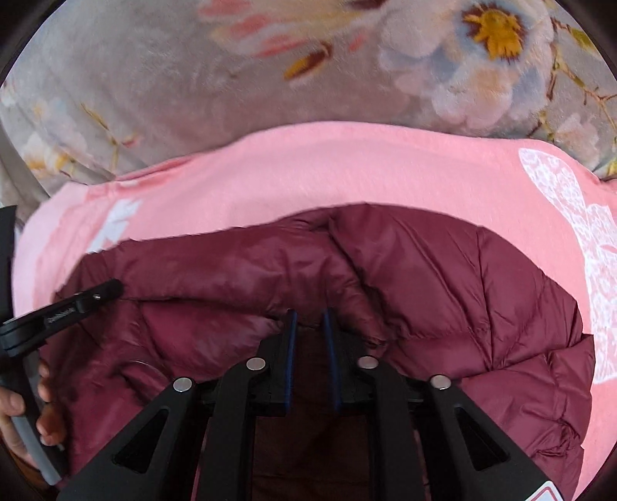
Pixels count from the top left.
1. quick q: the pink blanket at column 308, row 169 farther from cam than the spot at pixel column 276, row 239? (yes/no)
yes
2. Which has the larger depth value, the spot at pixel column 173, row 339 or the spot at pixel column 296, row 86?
the spot at pixel column 296, row 86
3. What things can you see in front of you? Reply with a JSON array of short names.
["maroon puffy fabric item", "pink cloth with white pattern", "grey floral fabric", "black gripper fingers", "hand"]
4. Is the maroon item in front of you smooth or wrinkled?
The maroon item is wrinkled.
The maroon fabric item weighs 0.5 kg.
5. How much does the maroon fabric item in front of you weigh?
The maroon fabric item weighs 0.5 kg.
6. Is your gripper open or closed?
The gripper is slightly open, with a narrow gap between its fingertips.
